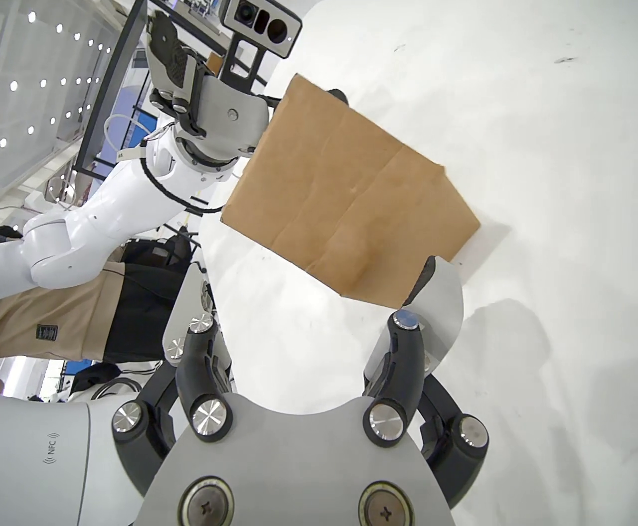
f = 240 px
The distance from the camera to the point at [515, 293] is 13 cm.
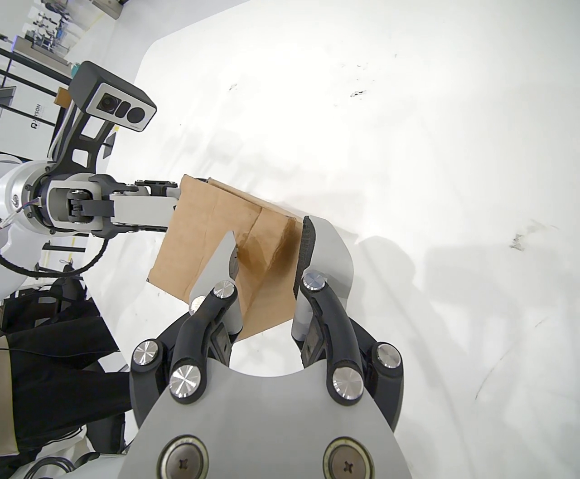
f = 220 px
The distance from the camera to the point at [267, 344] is 21 cm.
